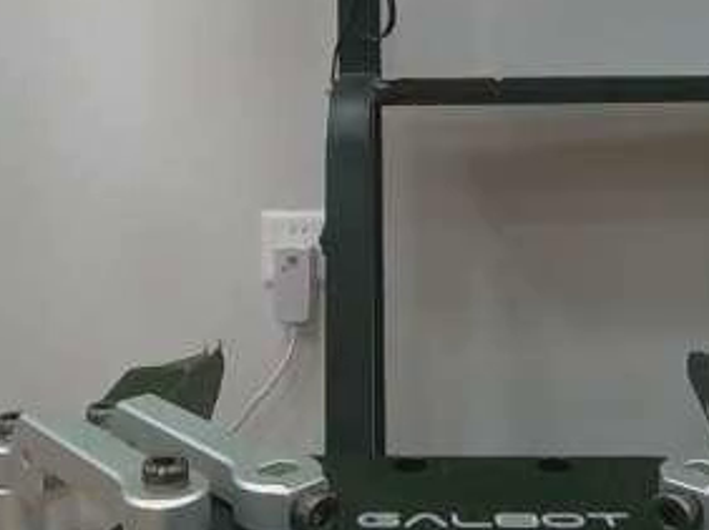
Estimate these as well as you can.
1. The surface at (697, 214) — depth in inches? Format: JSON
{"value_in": 42.5}
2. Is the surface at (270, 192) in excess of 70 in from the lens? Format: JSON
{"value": false}
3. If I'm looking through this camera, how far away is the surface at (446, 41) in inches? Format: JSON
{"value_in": 42.4}
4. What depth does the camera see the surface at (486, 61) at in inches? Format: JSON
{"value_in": 42.4}
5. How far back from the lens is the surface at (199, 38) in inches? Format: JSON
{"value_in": 43.6}
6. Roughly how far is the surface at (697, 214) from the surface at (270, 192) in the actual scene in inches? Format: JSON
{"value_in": 19.0}
